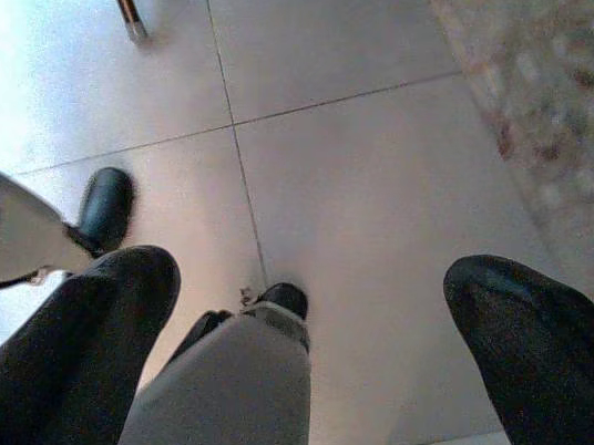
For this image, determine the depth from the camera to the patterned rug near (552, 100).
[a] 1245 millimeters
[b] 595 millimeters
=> b
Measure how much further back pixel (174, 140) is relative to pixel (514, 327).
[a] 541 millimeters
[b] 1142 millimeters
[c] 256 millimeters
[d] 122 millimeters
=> a
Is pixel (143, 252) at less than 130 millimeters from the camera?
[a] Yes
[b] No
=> a
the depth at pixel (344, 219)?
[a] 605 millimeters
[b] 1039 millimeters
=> a
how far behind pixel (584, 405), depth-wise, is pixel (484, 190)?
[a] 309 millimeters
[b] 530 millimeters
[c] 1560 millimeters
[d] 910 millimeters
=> b
